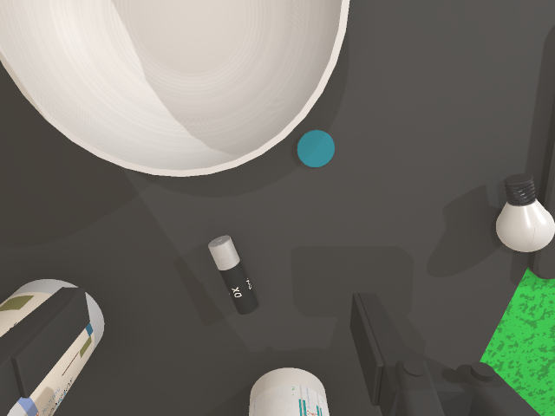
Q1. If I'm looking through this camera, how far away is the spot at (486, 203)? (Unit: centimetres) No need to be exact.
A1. 23cm

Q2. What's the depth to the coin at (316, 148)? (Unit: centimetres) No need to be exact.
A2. 21cm

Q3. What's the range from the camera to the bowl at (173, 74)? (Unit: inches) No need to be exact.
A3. 8in

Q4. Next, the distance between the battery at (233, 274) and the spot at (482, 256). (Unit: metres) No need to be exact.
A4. 0.16m

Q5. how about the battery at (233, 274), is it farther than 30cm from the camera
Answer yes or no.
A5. no

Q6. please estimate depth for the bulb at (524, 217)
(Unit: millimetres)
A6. 205mm

